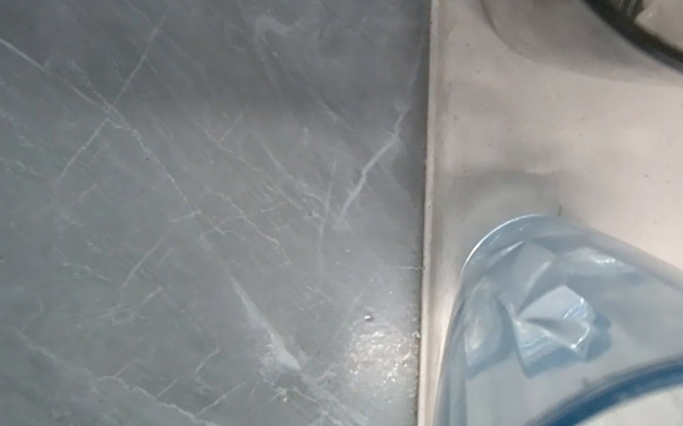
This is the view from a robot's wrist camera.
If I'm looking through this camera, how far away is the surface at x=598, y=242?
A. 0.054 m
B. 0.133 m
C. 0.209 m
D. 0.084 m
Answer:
C
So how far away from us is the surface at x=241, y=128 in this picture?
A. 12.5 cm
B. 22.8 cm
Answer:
B
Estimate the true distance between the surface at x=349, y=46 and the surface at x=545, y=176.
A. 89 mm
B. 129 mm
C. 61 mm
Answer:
A
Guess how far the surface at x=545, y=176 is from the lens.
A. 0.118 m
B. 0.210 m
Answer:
B
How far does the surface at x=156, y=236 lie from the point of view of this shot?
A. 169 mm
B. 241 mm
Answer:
B
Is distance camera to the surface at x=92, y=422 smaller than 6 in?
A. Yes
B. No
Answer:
B
